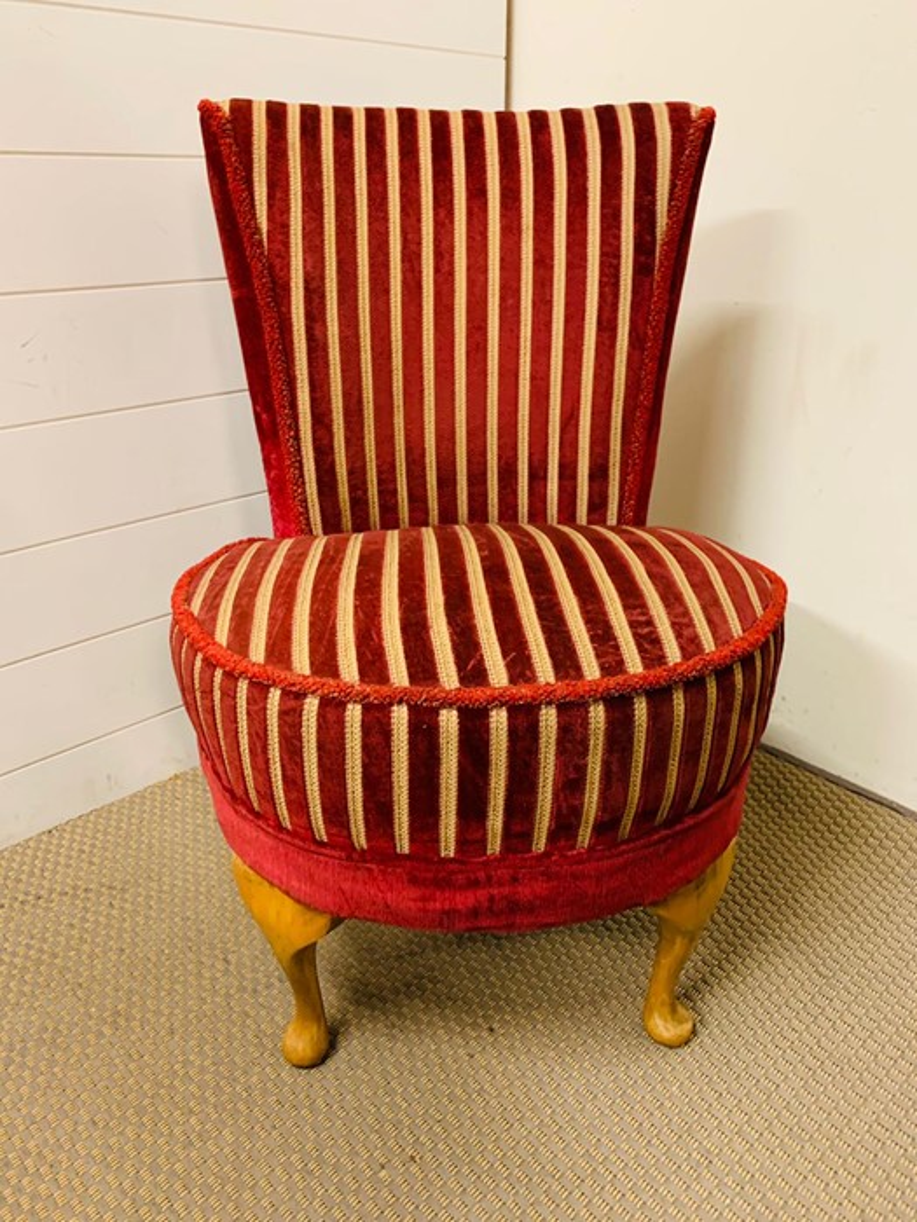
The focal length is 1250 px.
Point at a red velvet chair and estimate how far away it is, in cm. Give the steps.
Pixel: (465, 542)
Endpoints: (444, 116), (493, 926)
Size in pixels = √((493 − 444)² + (926 − 116)²) = 811 px
True size ≈ 69.9 cm
Distance from the camera = focal length × true size ÷ size in pixels = 1250 × 69.9 ÷ 811 = 107.7 cm
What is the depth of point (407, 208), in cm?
118.6
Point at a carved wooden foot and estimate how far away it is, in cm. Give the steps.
Pixel: (678, 950)
Endpoints: (657, 1043), (732, 842)
Size in pixels = √((732 − 657)² + (1043 − 842)²) = 215 px
True size ≈ 19.4 cm
Distance from the camera = focal length × true size ÷ size in pixels = 1250 × 19.4 ÷ 215 = 112.8 cm
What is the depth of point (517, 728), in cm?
92.1
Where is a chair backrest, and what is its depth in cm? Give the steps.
Pixel: (456, 302)
Endpoints: (236, 302), (676, 306)
Size in pixels = √((676 − 236)² + (306 − 302)²) = 440 px
True size ≈ 42.5 cm
Distance from the camera = focal length × true size ÷ size in pixels = 1250 × 42.5 ÷ 440 = 120.7 cm
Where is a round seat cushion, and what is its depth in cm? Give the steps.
Pixel: (481, 713)
Endpoints: (193, 718), (764, 713)
Size in pixels = √((764 − 193)² + (718 − 713)²) = 571 px
True size ≈ 44.6 cm
Distance from the camera = focal length × true size ÷ size in pixels = 1250 × 44.6 ÷ 571 = 97.6 cm
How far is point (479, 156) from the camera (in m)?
1.193
